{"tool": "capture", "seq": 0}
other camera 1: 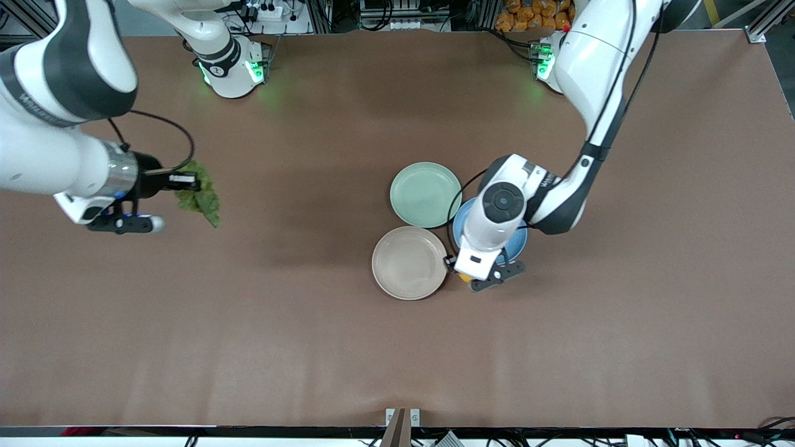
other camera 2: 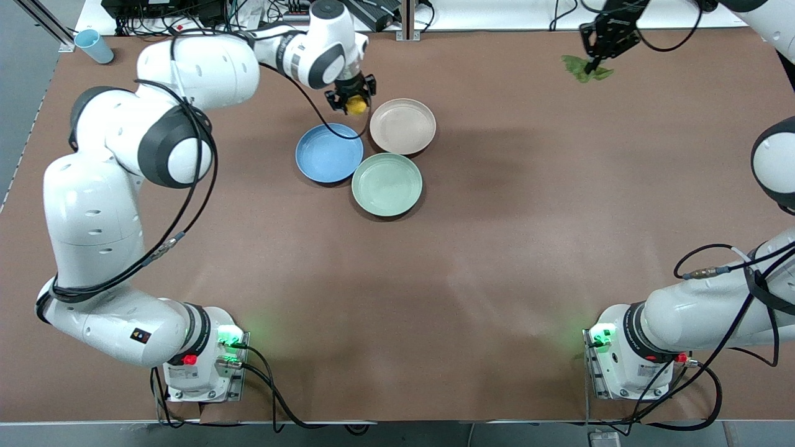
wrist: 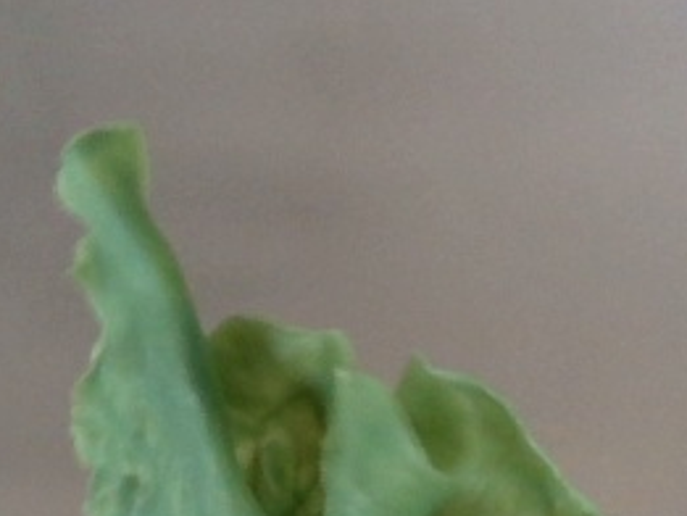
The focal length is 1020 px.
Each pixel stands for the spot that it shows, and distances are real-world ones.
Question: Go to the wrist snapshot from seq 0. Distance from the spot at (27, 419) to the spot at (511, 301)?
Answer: 279 mm

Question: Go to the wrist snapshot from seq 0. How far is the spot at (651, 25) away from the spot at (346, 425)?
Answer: 333 mm

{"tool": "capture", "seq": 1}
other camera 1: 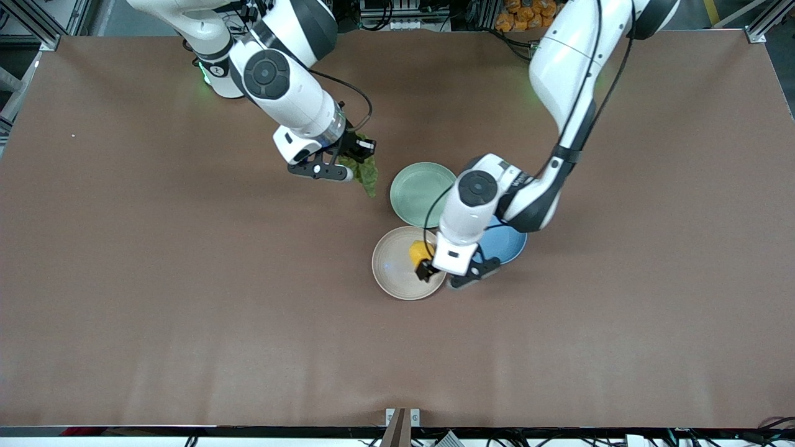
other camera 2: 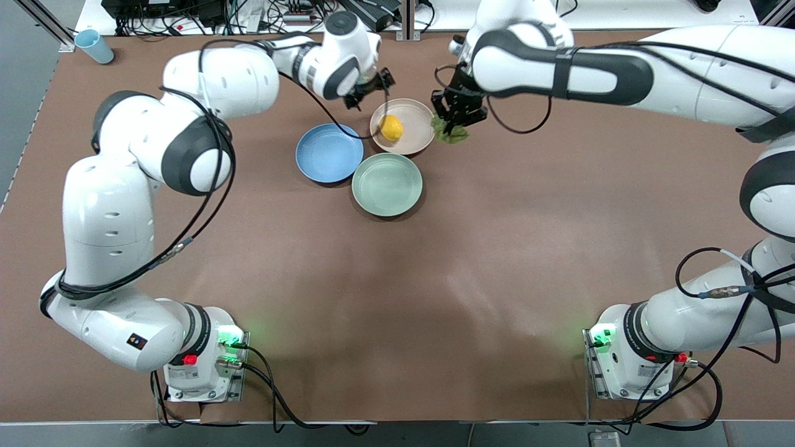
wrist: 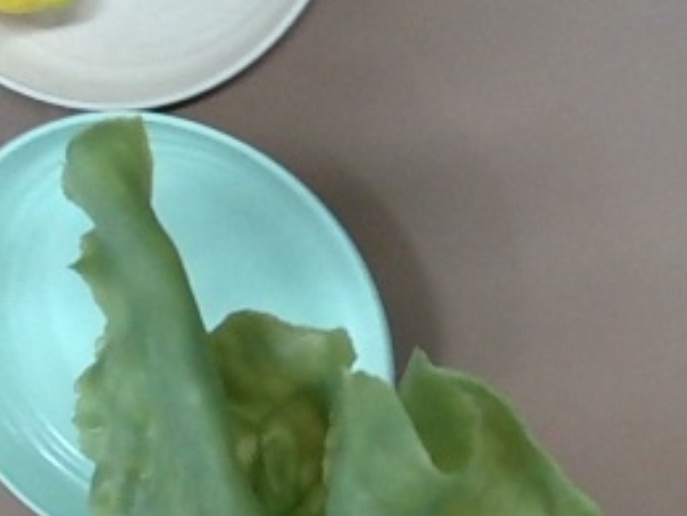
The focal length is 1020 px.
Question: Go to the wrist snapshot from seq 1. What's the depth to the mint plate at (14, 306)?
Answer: 420 mm

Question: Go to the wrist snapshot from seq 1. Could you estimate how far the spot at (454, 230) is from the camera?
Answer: 382 mm

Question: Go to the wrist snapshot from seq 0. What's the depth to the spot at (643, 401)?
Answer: 505 mm

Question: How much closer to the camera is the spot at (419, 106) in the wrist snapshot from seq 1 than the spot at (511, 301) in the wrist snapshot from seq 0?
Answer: 123 mm

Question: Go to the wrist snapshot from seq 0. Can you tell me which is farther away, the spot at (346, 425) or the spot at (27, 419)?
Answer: The spot at (27, 419)

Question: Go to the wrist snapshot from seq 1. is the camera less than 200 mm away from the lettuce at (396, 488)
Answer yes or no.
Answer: Yes

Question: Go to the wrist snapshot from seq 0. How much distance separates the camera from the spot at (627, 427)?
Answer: 513 mm

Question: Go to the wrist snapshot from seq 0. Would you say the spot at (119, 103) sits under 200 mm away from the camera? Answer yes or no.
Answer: No

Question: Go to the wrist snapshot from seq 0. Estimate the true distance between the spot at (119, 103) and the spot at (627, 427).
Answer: 298 mm

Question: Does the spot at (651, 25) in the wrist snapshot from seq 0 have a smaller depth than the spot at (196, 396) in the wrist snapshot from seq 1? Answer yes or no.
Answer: No

